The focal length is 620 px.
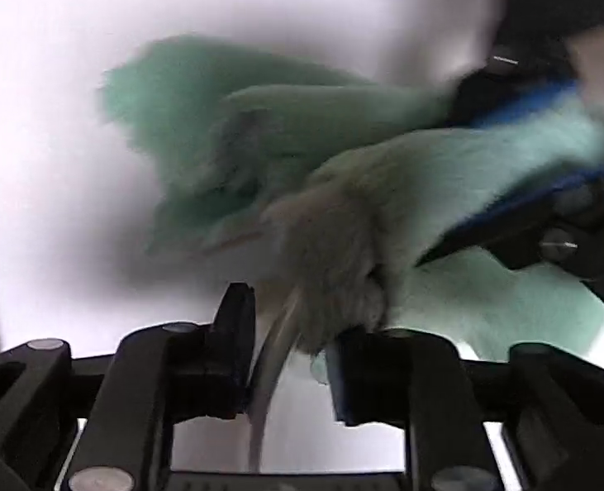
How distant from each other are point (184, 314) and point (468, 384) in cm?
11.5

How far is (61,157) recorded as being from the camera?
0.604ft

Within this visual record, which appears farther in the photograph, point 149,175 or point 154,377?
point 149,175

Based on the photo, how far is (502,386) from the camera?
0.317ft

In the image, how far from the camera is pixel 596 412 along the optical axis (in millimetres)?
82

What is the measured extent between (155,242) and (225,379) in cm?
9.3

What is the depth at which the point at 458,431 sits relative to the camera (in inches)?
2.95

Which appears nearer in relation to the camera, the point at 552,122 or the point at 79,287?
the point at 552,122

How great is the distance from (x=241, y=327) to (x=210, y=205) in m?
0.077

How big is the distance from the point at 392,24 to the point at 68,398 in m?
0.194

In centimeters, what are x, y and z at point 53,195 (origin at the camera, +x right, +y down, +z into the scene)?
(-7.7, -1.4, 18.1)

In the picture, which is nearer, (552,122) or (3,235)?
(552,122)

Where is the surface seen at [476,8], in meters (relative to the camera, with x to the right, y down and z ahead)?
(0.077, -0.102, 0.249)

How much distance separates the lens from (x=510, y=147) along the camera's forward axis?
0.456ft

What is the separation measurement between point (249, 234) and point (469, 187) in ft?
0.239

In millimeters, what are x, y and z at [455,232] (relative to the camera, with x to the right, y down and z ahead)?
(37, -3, 147)

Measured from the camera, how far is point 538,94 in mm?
139

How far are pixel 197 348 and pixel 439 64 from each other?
172mm

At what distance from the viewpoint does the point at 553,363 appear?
9.3 cm

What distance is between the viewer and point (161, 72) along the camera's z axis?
19.4 cm

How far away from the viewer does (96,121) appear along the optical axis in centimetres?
19.0

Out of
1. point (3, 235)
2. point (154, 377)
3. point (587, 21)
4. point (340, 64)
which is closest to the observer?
point (154, 377)

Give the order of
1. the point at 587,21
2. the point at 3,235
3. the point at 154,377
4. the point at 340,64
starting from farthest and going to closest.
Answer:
the point at 340,64
the point at 3,235
the point at 587,21
the point at 154,377
